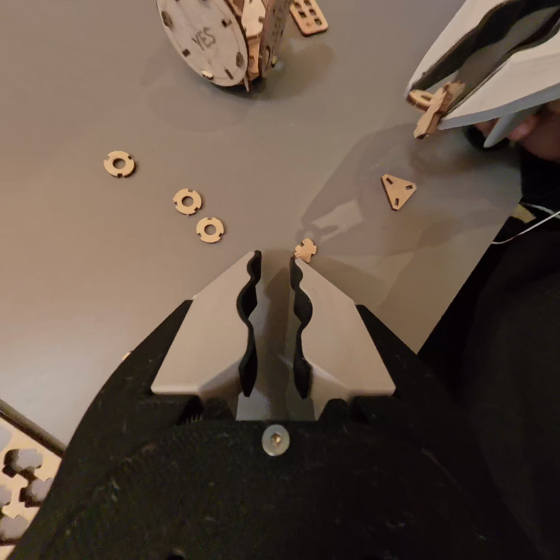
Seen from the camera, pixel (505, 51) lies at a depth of 12.4 cm.
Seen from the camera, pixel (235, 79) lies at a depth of 15.3 cm.
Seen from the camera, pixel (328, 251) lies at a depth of 17.0 cm.
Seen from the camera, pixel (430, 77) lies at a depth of 10.3 cm.
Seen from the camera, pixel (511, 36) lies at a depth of 11.8 cm.
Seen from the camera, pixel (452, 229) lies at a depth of 19.1 cm.
